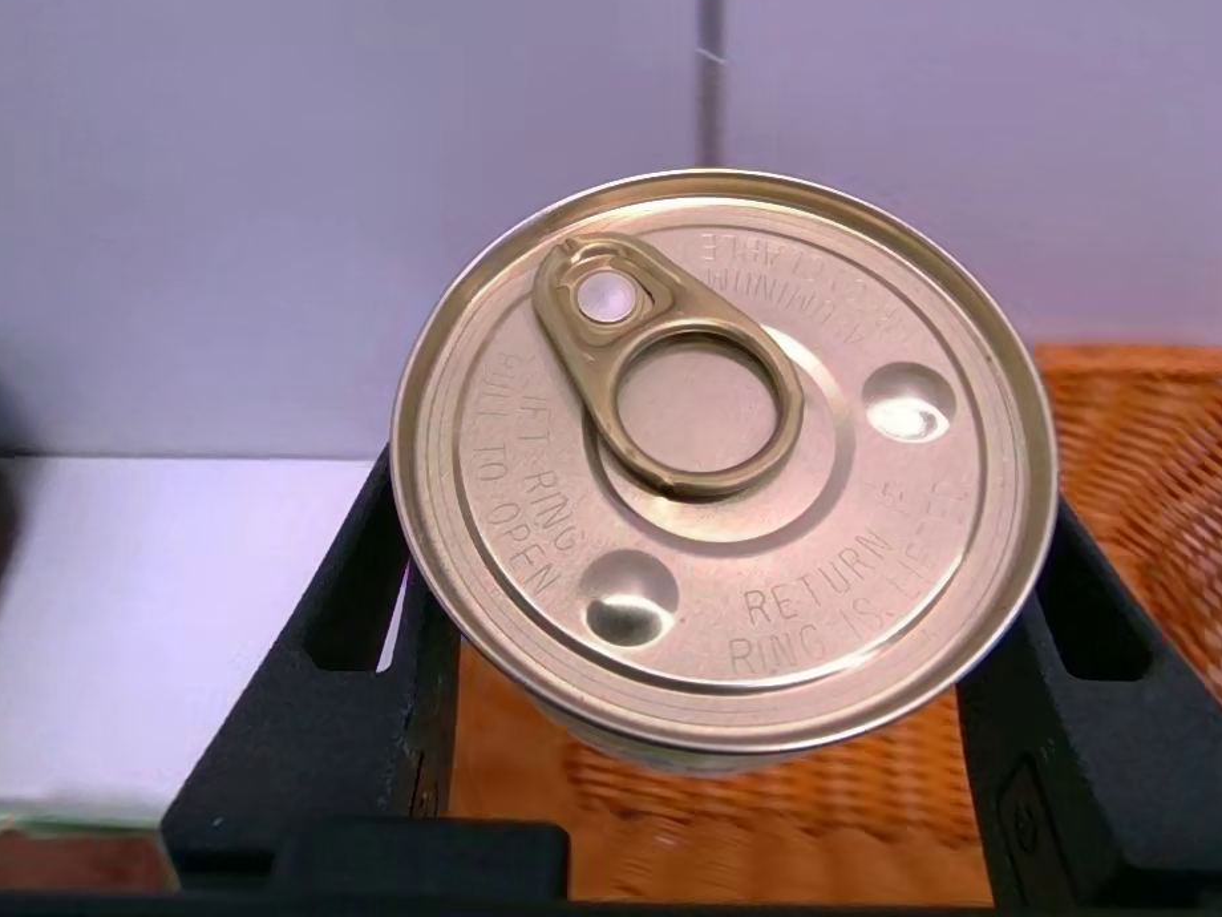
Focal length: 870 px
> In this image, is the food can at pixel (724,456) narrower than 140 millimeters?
yep
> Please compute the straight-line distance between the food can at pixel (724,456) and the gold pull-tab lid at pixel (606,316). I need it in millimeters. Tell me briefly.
roughly 21 millimeters
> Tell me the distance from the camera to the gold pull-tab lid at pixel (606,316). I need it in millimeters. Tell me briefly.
It's 95 millimeters away.
